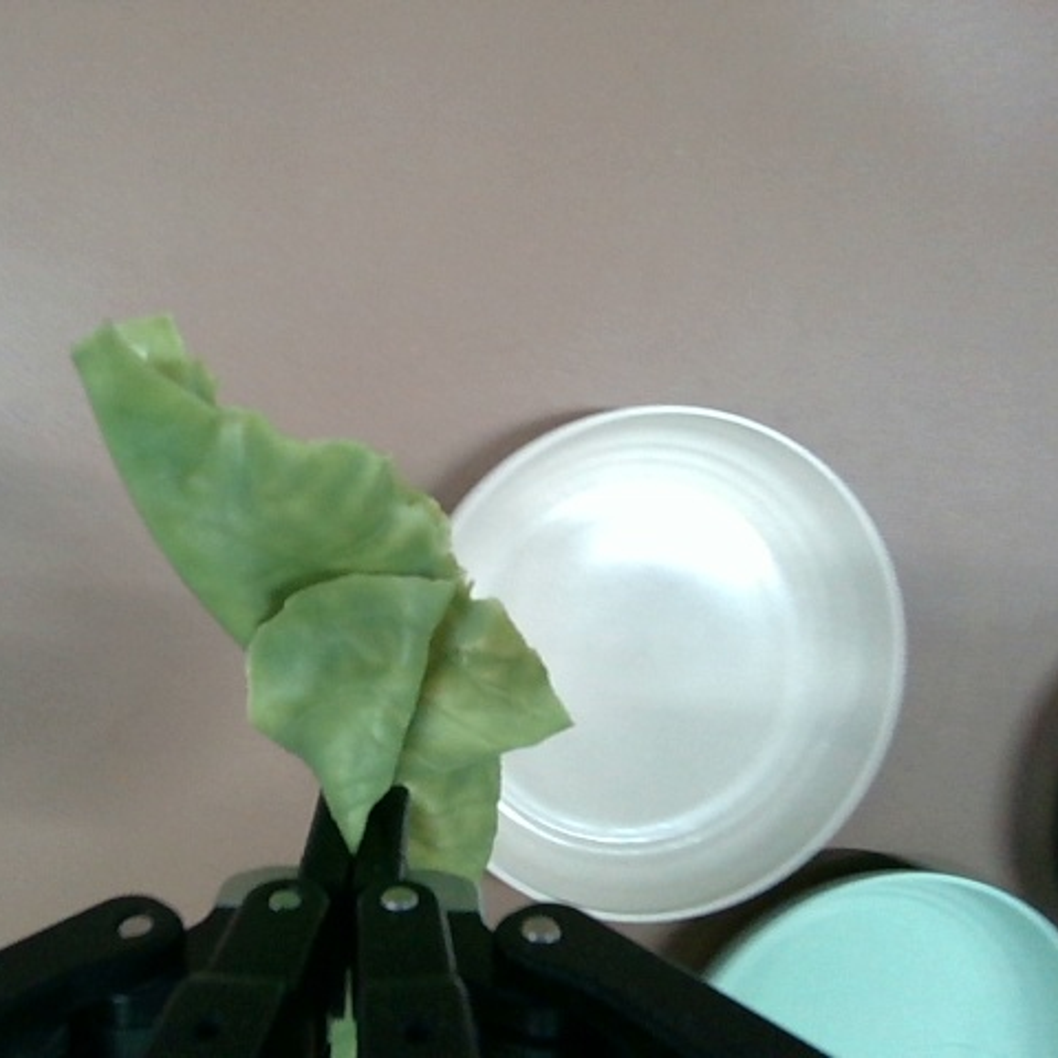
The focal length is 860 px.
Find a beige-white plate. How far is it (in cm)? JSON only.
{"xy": [697, 664], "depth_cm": 34.1}
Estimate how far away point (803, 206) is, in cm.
33.8
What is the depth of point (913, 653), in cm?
36.2
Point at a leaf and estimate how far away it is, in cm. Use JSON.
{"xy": [289, 530], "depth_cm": 12.6}
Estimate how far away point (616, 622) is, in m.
0.335
